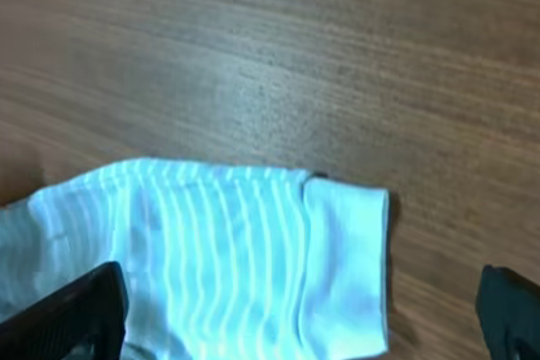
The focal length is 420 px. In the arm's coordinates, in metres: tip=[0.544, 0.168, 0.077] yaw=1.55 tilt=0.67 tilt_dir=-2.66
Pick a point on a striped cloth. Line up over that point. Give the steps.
Striped cloth: at (245, 246)
Going straight down, the gripper lands at: (383, 244)
Error right in the picture ≈ -0.066 m
Error up in the picture ≈ -0.005 m
Picture right, in the arm's axes = (cos(yaw), sin(yaw)) = (cos(1.55), sin(1.55)) = (0.021, 1.000)
Picture up, in the arm's axes = (-sin(yaw), cos(yaw)) = (-1.000, 0.021)
Move = error right * picture right + error up * picture up = -0.066 * (0.021, 1.000) + (-0.005) * (-1.000, 0.021) = (0.004, -0.066) m
Goal = tip + move = (0.544, 0.168) + (0.004, -0.066) = (0.548, 0.102) m
Length of the move = sqrt(0.004^2 + (-0.066)^2) = 0.066 m
Lined up before moving (within 0.02 m)? 0.066 >= 0.02, so no
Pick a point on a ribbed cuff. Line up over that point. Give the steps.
Ribbed cuff: at (343, 319)
Going straight down, the gripper lands at: (383, 244)
Error right in the picture ≈ -0.017 m
Error up in the picture ≈ -0.031 m
Picture right, in the arm's axes = (cos(yaw), sin(yaw)) = (cos(1.55), sin(1.55)) = (0.021, 1.000)
Picture up, in the arm's axes = (-sin(yaw), cos(yaw)) = (-1.000, 0.021)
Move = error right * picture right + error up * picture up = -0.017 * (0.021, 1.000) + (-0.031) * (-1.000, 0.021) = (0.031, -0.018) m
Goal = tip + move = (0.544, 0.168) + (0.031, -0.018) = (0.575, 0.150) m
Length of the move = sqrt(0.031^2 + (-0.018)^2) = 0.036 m
Lined up before moving (within 0.02 m)? 0.036 >= 0.02, so no
